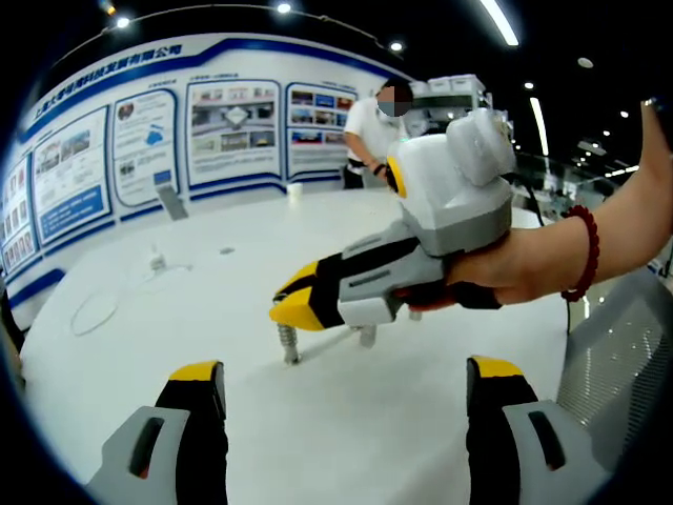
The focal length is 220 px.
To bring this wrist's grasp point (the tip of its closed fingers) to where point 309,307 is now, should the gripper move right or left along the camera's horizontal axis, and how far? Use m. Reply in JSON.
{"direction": "left", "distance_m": 0.024}

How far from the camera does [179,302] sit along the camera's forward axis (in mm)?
280

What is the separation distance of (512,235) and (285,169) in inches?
93.38

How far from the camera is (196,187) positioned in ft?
5.51

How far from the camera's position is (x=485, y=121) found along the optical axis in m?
0.07

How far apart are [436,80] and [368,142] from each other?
154.9 cm

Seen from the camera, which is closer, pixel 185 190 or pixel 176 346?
pixel 176 346

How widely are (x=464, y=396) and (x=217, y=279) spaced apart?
1.304ft

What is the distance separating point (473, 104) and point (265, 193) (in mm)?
2294

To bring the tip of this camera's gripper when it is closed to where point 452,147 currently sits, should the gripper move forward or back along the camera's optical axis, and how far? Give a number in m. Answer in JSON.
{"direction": "back", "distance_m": 0.025}

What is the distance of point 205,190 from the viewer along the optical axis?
1.75 m

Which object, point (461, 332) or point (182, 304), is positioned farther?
point (182, 304)

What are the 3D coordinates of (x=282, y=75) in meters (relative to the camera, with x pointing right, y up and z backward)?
(-0.619, 1.906, -1.691)

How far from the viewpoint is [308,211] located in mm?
801

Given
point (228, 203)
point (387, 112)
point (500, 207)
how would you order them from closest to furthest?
point (500, 207), point (387, 112), point (228, 203)

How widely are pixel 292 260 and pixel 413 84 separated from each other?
2759 mm

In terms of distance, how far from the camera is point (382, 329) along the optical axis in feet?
0.81

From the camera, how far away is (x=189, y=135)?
4.715 feet

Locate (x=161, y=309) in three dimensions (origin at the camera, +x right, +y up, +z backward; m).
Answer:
(-0.281, -0.081, -0.257)

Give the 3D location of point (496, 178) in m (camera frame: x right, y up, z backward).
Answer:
(0.086, 0.044, -0.096)

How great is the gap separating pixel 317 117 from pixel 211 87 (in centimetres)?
121.9

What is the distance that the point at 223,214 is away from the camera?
0.83m

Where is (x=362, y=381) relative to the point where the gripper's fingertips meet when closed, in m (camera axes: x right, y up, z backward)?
(0.015, -0.055, -0.066)

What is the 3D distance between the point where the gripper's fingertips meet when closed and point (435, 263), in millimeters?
73

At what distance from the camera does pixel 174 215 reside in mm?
974

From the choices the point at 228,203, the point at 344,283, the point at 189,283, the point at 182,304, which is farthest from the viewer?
the point at 228,203

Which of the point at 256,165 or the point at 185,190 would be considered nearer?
the point at 185,190
